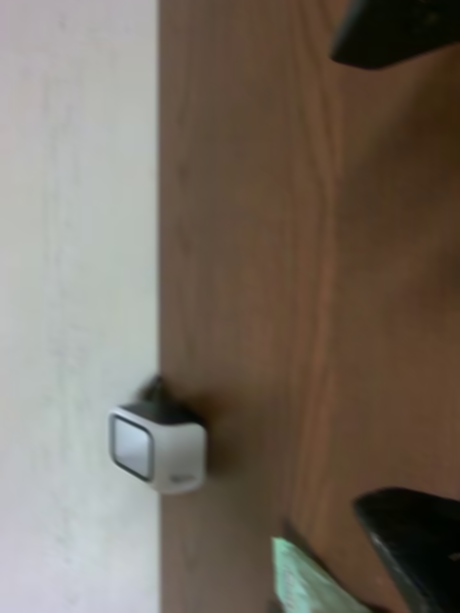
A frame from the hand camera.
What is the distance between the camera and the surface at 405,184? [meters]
Roughly 0.261 meters

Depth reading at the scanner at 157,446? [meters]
Roughly 0.477 meters

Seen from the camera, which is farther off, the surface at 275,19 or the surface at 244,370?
The surface at 244,370

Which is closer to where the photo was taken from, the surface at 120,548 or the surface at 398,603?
The surface at 398,603

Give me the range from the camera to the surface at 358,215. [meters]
Roughly 0.294 meters

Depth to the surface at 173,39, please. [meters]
Roughly 0.515 meters

